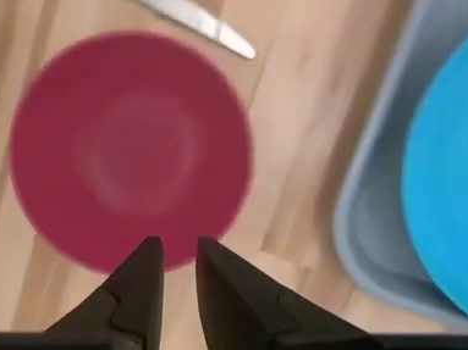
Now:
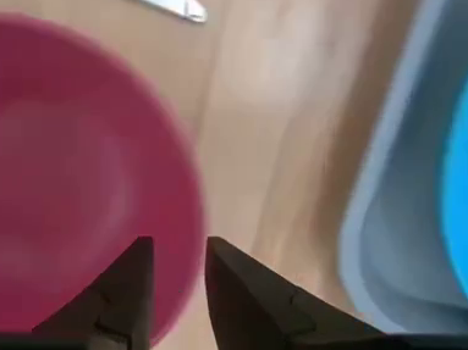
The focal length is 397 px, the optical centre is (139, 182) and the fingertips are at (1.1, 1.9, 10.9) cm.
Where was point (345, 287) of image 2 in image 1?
[338, 257]
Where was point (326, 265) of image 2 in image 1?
[323, 241]
